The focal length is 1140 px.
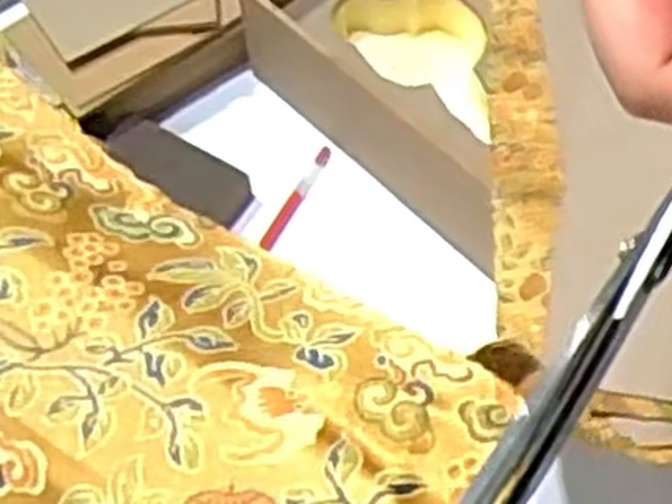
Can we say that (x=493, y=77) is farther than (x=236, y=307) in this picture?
Yes

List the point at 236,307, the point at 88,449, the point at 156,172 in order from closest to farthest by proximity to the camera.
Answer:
the point at 88,449, the point at 236,307, the point at 156,172

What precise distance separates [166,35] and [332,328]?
0.55 m

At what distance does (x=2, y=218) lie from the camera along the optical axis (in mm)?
247

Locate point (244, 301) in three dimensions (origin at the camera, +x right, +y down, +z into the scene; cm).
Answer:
(-1.9, 1.0, 24.2)

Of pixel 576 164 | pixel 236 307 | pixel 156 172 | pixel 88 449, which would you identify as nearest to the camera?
pixel 88 449

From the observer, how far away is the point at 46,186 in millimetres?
258

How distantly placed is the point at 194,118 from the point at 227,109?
2.5 cm

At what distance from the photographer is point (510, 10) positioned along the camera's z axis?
704 mm

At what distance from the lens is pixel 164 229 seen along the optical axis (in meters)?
0.26

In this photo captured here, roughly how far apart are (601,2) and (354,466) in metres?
0.13

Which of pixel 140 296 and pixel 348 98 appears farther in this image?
pixel 348 98

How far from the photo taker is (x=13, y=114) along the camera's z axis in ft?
0.89

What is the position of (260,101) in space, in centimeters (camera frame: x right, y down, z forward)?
(-5.3, -10.6, 80.8)

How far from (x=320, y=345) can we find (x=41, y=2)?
59.8 centimetres

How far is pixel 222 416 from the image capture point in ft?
0.73

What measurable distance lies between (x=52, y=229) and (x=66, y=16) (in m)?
0.55

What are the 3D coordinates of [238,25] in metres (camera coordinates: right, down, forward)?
(-0.066, -0.153, 0.771)

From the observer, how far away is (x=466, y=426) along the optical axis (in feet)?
0.72

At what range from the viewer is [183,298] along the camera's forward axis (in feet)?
0.79

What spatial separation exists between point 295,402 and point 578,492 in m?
0.46

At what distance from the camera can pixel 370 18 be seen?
794mm

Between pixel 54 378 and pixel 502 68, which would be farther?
pixel 502 68
